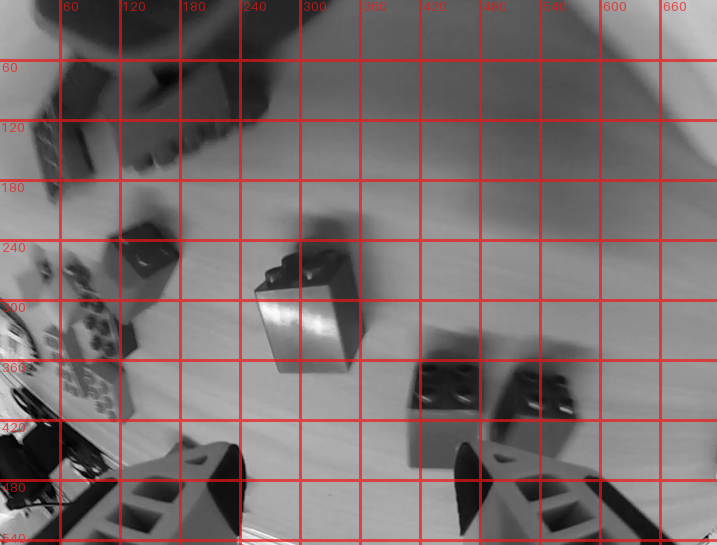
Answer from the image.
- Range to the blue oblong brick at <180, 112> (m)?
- 0.120 meters.
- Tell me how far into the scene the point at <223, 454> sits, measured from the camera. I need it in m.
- 0.080 meters.
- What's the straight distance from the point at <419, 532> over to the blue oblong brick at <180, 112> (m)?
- 0.290 meters.
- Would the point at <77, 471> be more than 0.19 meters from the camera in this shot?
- Yes.
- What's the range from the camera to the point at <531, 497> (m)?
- 0.070 meters.
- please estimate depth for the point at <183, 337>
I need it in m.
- 0.202 meters.
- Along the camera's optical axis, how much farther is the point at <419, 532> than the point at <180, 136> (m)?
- 0.097 meters.
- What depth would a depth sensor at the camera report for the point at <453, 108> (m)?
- 0.127 meters.
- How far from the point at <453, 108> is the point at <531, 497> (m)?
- 0.128 meters.
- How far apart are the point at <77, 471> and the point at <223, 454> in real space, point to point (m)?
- 0.551 meters.
